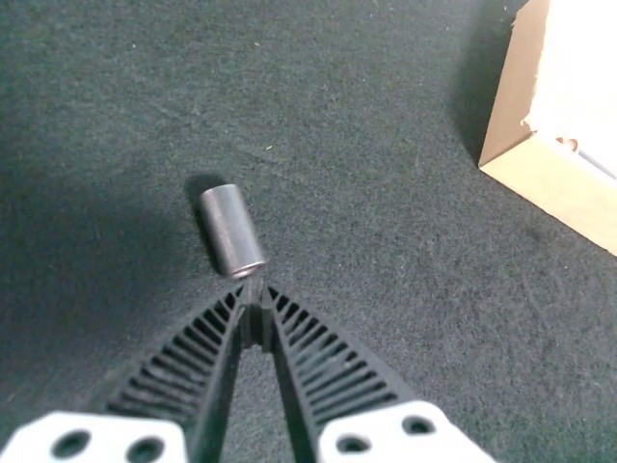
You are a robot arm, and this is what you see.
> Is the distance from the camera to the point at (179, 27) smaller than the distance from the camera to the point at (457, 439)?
no
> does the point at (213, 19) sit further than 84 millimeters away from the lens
yes
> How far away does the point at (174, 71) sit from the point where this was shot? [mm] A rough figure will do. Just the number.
185
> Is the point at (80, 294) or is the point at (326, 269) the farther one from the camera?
point at (326, 269)
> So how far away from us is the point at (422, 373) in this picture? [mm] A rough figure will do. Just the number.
179
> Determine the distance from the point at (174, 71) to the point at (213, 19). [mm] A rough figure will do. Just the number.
36
